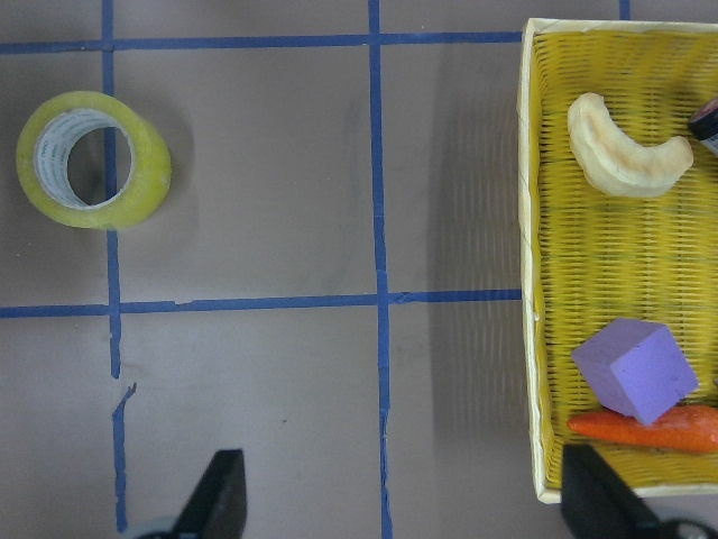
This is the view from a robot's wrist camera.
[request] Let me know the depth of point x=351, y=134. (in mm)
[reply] approximately 480 mm
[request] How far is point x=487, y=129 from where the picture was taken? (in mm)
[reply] approximately 484 mm
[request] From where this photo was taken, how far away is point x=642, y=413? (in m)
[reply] approximately 0.412 m
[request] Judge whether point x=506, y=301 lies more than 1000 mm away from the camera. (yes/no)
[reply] no
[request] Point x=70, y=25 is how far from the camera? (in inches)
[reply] approximately 18.6 in
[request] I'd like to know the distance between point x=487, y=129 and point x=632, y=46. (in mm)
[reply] approximately 135 mm
